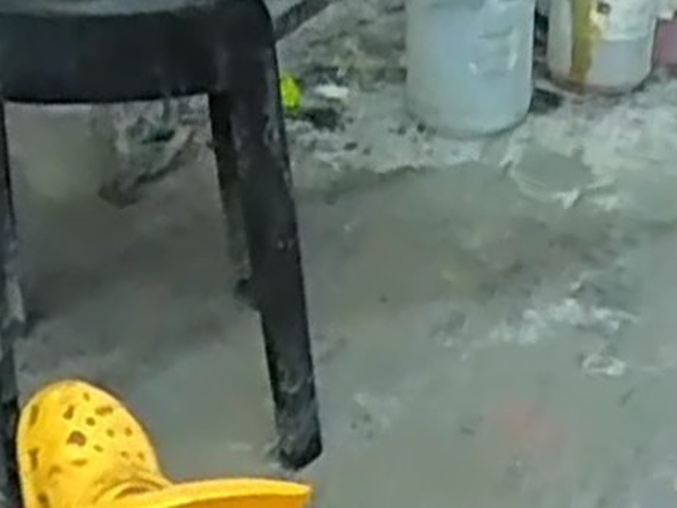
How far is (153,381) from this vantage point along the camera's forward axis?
3.725ft

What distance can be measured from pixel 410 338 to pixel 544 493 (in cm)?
27.4

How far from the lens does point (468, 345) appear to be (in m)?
1.19

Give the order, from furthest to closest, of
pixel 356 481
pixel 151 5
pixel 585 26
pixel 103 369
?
pixel 585 26, pixel 103 369, pixel 356 481, pixel 151 5

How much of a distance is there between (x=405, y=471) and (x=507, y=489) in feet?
0.30

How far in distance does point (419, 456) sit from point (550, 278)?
11.58 inches

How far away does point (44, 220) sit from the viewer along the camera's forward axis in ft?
4.65

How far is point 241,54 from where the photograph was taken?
0.83 metres

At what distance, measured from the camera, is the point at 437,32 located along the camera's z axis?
1407mm

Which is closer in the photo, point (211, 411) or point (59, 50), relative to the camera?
point (59, 50)

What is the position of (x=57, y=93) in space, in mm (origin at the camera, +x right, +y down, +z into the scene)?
(-195, -112, 821)

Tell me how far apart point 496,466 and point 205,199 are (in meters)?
0.53

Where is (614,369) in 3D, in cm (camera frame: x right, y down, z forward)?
(27.5, 11.6, 114.0)

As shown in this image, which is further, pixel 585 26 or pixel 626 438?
pixel 585 26

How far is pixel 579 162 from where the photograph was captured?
144.0 cm

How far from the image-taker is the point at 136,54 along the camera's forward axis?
2.590 ft

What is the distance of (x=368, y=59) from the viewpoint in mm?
1689

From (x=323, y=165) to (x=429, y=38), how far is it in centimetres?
20.9

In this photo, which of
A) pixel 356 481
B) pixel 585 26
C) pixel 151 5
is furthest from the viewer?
pixel 585 26

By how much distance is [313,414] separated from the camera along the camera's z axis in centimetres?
102.8

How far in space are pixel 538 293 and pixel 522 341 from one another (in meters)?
0.07

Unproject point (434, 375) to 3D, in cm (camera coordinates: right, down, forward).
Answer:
(9.6, 12.1, 115.8)
